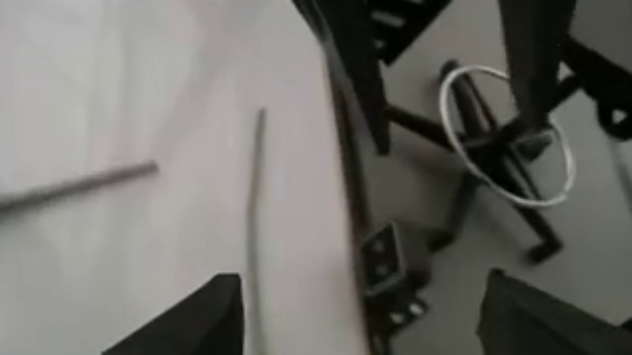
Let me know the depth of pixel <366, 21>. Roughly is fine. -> 19 cm
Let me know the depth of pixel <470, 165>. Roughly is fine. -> 171 cm
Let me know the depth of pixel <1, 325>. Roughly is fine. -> 34 cm
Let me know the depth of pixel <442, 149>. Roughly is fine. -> 189 cm
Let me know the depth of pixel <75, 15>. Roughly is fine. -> 46 cm
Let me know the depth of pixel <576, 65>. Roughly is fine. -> 133 cm
